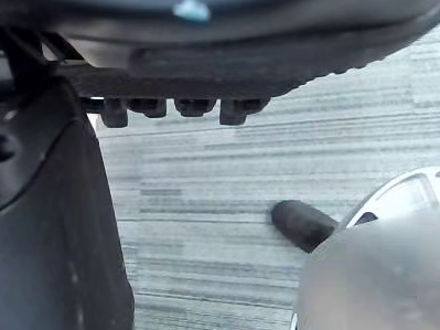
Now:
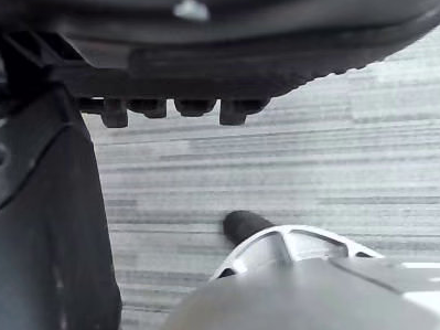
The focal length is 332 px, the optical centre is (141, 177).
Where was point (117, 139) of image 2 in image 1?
[160, 129]
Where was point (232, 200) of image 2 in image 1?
[280, 189]
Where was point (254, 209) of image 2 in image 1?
[304, 198]
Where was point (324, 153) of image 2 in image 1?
[382, 140]
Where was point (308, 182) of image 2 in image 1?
[364, 170]
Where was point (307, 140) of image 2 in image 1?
[362, 126]
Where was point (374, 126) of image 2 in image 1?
[436, 110]
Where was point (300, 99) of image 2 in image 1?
[355, 83]
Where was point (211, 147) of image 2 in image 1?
[258, 135]
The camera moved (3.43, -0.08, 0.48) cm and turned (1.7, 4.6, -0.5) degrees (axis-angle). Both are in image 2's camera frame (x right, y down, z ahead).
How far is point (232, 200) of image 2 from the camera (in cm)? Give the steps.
Match in image 1: (280, 189)
Lens distortion: small
Corrected for the turn = (280, 189) rotated by (-1.7, -4.6, 0.5) degrees = (250, 199)
Shift in x = 250 - 232 = 18 px
Pixels from centre = 250 - 141 = 109 px
Depth = (focal length * move right - pixels from centre * move ahead) / shift = (332 * 3.43 - 109 * 0.48) / 18 = (1138.76 - 52.32) / 18 = 1086.44 / 18 = 60.4 cm
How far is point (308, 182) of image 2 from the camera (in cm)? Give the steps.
Match in image 1: (364, 170)
Lens distortion: small
Corrected for the turn = (364, 170) rotated by (-1.7, -4.6, 0.5) degrees = (327, 182)
Shift in x = 327 - 308 = 19 px
Pixels from centre = 327 - 141 = 186 px
Depth = (focal length * move right - pixels from centre * move ahead) / shift = (332 * 3.43 - 186 * 0.48) / 19 = (1138.76 - 89.28) / 19 = 1049.48 / 19 = 55.2 cm
